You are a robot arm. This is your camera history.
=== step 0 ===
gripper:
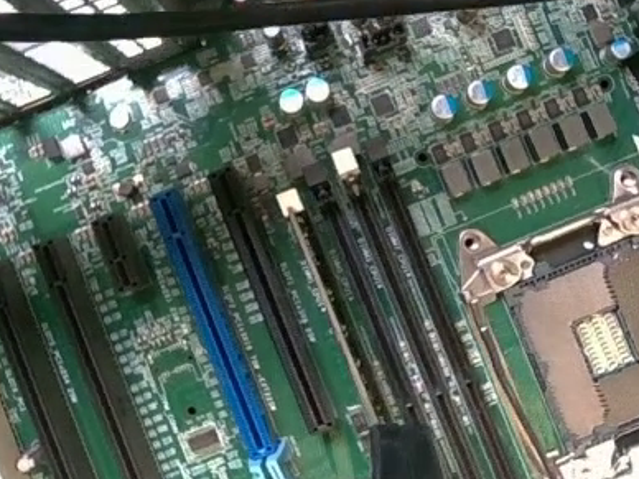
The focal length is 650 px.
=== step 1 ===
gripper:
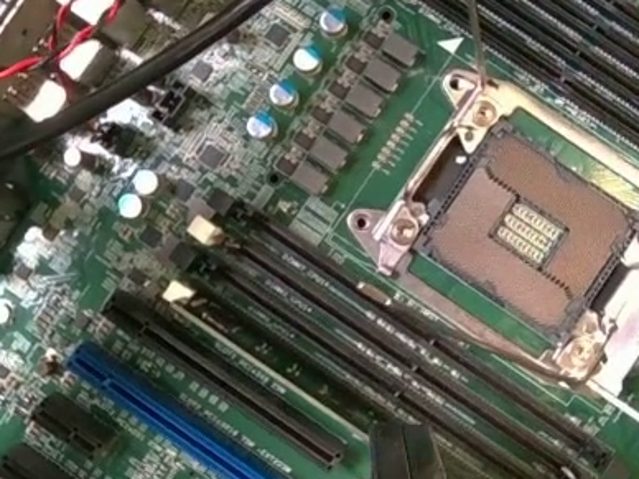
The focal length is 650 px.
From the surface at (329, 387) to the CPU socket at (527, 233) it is three inches.
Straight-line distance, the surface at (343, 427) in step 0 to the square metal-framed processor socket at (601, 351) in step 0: four inches.
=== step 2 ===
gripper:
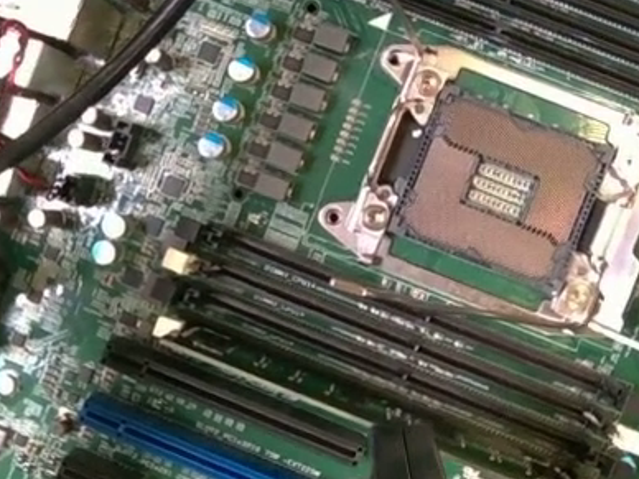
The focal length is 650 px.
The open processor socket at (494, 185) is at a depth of eight inches.
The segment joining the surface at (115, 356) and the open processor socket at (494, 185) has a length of five inches.
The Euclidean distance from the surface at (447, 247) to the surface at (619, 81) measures three inches.
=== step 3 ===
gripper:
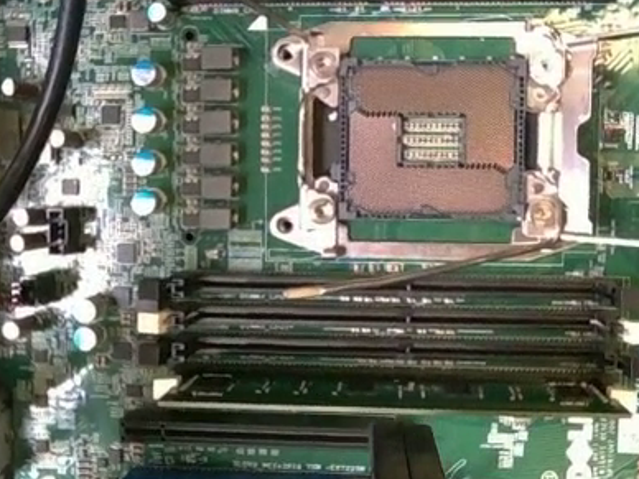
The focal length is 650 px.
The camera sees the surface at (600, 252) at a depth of eight inches.
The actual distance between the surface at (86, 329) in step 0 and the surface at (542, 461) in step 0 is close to six inches.
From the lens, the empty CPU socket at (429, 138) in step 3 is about eight inches away.
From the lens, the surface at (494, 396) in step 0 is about eight inches away.
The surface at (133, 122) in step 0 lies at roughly nine inches from the camera.
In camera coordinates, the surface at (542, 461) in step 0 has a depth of eight inches.
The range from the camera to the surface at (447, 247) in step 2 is eight inches.
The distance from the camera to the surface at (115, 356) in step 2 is eight inches.
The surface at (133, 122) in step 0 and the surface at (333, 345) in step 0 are four inches apart.
